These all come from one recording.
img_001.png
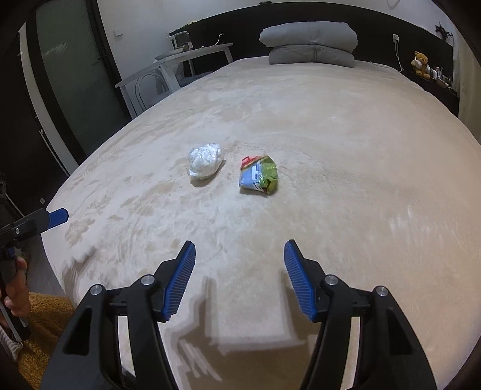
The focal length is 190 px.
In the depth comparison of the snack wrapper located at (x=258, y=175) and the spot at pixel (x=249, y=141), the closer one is the snack wrapper located at (x=258, y=175).
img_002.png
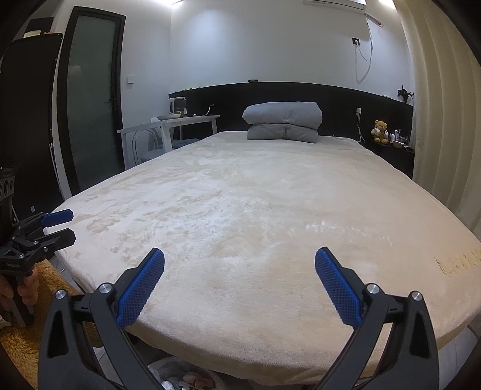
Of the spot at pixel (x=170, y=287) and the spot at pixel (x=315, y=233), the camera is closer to the spot at pixel (x=170, y=287).
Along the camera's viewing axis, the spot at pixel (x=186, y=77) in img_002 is 195 centimetres out.
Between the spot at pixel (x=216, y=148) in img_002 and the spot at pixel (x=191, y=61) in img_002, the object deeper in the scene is the spot at pixel (x=191, y=61) in img_002.
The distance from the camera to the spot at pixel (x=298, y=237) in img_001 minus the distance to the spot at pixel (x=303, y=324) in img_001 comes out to 6 centimetres.
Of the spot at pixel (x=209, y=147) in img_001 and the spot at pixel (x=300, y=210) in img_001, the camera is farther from the spot at pixel (x=209, y=147) in img_001.
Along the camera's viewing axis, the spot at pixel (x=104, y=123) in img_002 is 125 centimetres out.
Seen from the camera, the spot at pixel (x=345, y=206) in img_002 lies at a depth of 42 centimetres.
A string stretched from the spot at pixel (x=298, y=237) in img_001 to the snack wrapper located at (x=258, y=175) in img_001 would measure 9 centimetres.
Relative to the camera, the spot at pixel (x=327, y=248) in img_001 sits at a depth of 15 centimetres.
